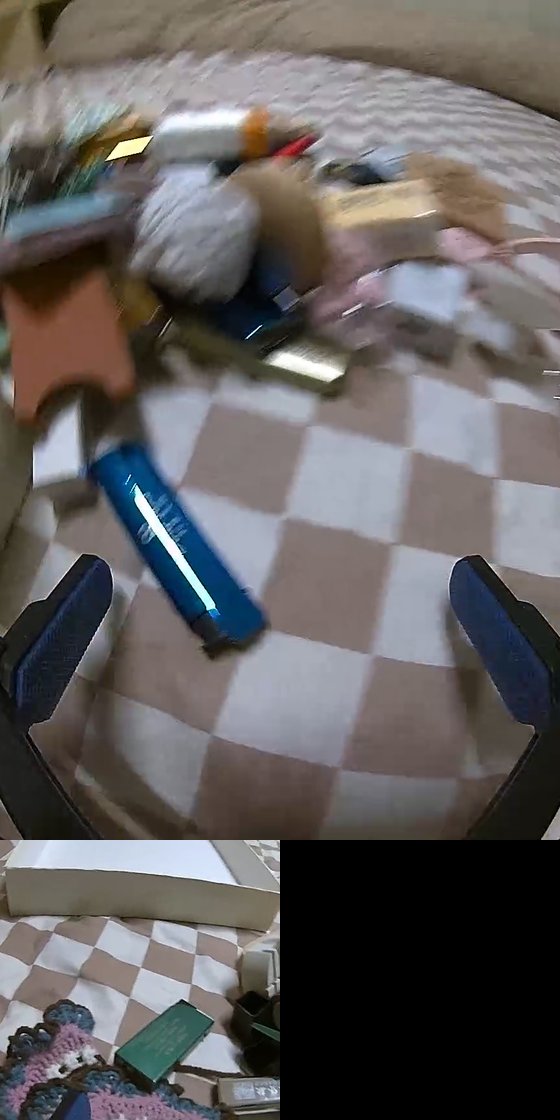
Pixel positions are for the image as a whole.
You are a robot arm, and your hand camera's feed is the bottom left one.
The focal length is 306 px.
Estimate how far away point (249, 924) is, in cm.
29.8
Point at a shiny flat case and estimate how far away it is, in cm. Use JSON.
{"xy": [267, 1088], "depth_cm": 16.9}
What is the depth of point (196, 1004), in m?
0.221
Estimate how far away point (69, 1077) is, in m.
0.148
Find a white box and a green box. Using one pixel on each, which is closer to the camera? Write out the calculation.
White box: at (138, 861), depth ≈ 35.4 cm
Green box: at (164, 1043), depth ≈ 17.7 cm
Depths: 17.7 < 35.4
Closer: green box
